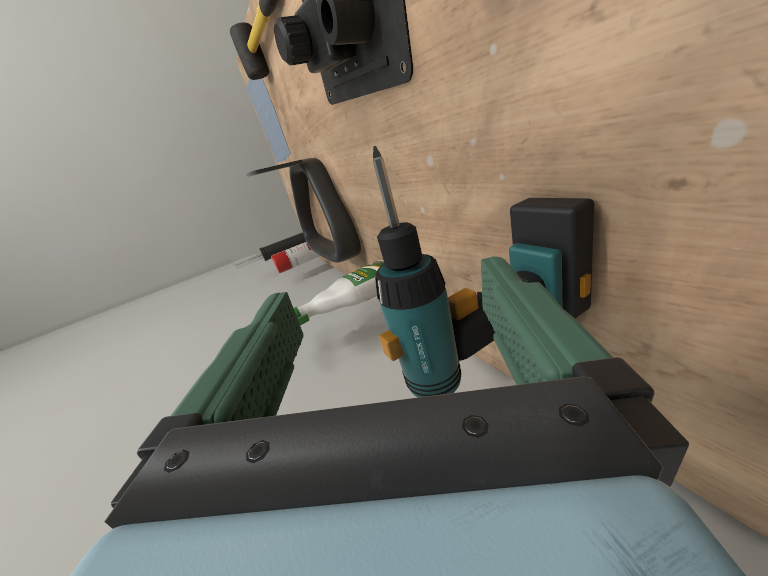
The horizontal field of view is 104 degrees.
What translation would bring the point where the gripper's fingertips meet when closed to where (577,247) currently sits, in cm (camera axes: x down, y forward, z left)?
(-3.9, 9.1, -15.5)

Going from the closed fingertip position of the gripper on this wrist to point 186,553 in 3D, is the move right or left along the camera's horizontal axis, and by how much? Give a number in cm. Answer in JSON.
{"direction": "left", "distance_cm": 3.1}

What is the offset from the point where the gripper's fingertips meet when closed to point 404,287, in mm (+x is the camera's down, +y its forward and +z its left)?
(-6, 36, -12)

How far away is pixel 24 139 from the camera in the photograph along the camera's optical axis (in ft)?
3.60

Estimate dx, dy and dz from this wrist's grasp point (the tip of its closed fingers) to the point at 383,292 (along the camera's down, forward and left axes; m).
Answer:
(-0.003, 0.046, 0.001)

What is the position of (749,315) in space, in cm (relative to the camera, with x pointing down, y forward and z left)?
(1.8, 19.3, -23.3)

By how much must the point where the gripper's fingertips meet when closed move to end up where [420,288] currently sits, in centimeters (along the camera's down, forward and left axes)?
(-0.6, 3.5, -2.2)

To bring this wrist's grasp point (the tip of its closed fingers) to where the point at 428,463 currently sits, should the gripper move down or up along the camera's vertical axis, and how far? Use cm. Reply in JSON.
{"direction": "down", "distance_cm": 2.4}

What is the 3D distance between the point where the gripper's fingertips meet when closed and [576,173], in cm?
20.5

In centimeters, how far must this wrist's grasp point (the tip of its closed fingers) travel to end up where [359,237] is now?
59.0

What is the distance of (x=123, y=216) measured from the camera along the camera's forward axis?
1286 millimetres

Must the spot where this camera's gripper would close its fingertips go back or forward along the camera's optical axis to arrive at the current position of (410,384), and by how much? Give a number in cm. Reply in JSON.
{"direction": "forward", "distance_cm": 8.1}

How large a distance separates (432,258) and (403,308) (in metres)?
0.04

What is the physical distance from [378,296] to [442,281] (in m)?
0.04

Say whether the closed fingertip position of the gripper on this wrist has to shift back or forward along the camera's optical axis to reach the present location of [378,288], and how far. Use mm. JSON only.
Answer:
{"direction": "forward", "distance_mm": 52}

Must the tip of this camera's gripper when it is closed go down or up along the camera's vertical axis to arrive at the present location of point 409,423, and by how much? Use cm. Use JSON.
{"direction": "down", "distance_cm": 2.1}

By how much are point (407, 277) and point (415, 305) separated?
0.062ft

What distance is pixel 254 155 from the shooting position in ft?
4.78

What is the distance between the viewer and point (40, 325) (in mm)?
1253

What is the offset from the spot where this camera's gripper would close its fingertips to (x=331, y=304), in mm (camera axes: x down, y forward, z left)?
(26, 424, 101)
